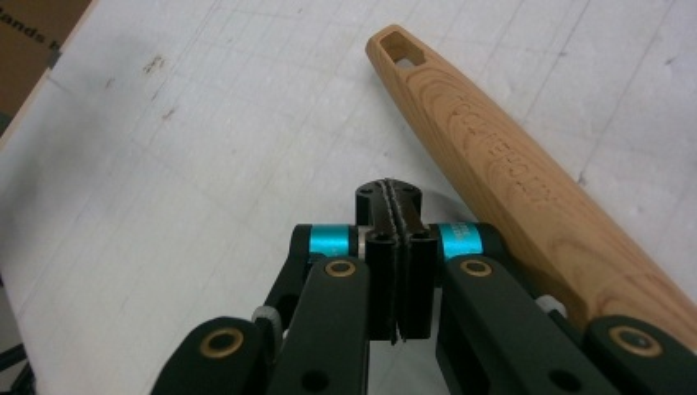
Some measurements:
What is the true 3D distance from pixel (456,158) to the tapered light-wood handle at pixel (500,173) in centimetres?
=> approximately 1.9cm
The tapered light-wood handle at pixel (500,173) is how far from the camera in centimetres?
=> approximately 8.1cm
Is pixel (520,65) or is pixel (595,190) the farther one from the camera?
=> pixel (520,65)
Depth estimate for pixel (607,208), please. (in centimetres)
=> approximately 8.7cm
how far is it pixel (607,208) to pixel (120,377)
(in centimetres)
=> approximately 18.4cm
